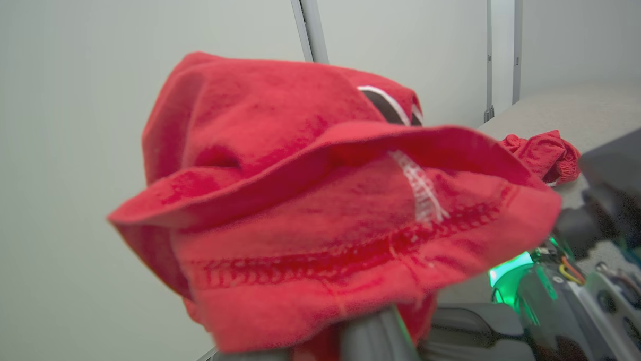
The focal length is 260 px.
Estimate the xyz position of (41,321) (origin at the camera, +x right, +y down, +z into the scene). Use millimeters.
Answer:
(-510, 259, 448)

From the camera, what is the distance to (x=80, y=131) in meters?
0.433

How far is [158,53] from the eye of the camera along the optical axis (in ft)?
1.566

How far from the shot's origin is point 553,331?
0.090m

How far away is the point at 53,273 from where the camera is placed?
44.8cm

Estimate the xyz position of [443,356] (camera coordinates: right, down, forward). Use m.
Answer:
(0.045, 0.064, 0.094)

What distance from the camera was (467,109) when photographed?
127.5 centimetres

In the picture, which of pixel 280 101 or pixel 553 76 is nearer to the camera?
pixel 280 101

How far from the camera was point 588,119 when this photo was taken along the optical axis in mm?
642

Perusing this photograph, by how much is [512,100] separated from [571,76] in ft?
0.809

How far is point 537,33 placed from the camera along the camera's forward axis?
3.584 feet

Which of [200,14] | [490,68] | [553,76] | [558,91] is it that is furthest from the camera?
[490,68]

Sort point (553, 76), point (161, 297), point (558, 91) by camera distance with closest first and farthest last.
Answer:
point (161, 297) → point (558, 91) → point (553, 76)

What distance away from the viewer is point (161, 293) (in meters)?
0.574

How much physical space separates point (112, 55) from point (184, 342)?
2.116 feet

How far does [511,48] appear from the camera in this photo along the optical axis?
119.5cm

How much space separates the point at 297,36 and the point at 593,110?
83.3 cm

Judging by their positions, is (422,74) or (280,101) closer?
(280,101)

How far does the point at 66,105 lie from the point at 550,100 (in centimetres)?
130.5

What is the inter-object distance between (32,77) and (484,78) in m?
1.647

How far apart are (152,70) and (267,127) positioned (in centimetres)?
54.3

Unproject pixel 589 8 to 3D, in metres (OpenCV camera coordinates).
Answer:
(1.050, -0.670, 0.929)

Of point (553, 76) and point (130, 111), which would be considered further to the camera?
point (553, 76)
